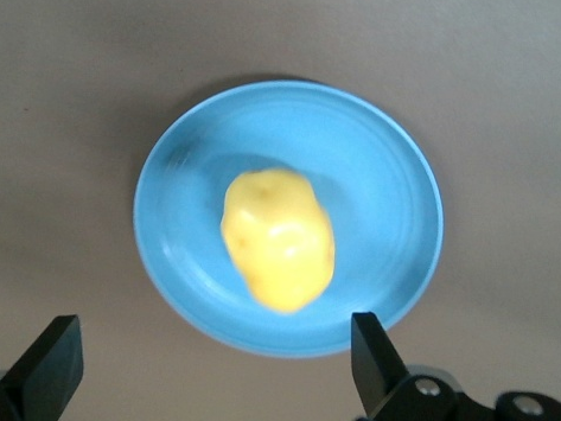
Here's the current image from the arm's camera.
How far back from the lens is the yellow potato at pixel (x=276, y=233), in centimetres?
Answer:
25.2 cm.
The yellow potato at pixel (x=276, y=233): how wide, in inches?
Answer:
I'd estimate 2.4 in.
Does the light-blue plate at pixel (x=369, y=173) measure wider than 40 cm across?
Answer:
No
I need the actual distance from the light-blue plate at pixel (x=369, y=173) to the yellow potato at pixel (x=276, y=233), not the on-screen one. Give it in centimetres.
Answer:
Straight line: 7.8 cm.
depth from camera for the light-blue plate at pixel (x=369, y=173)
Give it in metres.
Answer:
About 0.290 m.
